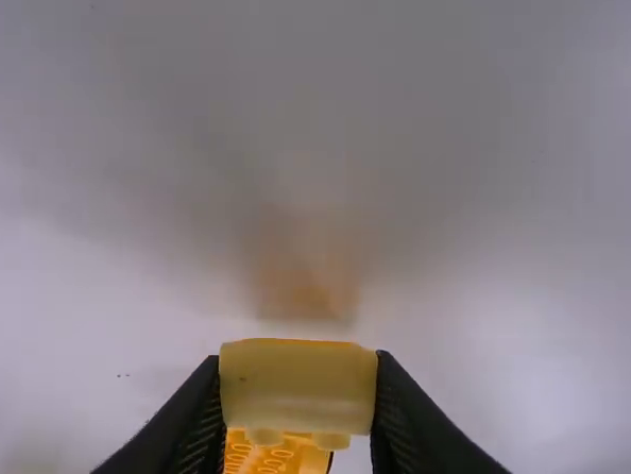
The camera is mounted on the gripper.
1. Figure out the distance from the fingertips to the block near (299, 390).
14 mm
